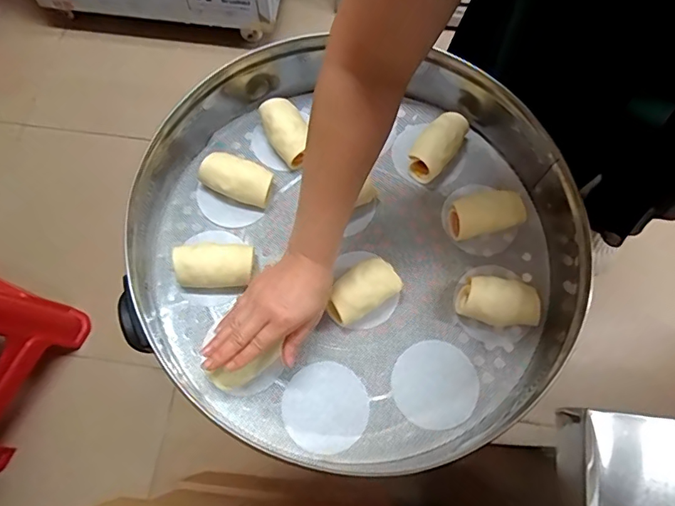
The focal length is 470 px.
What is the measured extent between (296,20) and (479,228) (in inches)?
44.51

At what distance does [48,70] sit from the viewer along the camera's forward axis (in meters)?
1.401

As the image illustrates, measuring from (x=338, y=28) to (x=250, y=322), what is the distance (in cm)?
29.1

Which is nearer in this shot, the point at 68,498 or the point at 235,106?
the point at 235,106

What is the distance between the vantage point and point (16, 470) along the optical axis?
101.9 centimetres

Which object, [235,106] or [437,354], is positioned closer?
[437,354]

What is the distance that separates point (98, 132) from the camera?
4.348 feet

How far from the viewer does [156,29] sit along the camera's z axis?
134.0 centimetres

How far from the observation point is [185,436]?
1.050 metres

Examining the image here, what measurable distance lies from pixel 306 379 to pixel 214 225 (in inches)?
9.17

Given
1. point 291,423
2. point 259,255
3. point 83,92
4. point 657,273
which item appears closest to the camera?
point 291,423

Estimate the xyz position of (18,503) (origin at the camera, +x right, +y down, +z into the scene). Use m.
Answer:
(-0.686, 0.540, 1.002)

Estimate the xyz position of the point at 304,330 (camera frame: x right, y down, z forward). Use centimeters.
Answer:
(-3.5, 8.2, 50.2)

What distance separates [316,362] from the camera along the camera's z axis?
561mm

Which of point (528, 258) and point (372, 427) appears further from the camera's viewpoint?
point (528, 258)

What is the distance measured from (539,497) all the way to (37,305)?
1.043 metres

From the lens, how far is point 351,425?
54.2cm

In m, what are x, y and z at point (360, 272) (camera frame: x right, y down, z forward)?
(0.026, 0.023, 0.561)

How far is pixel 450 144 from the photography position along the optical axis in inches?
24.50

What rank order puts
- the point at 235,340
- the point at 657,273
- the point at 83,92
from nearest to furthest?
1. the point at 235,340
2. the point at 657,273
3. the point at 83,92

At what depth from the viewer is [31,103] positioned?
4.466 ft

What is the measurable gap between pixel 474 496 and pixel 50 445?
3.197 ft

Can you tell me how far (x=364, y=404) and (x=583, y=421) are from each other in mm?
265
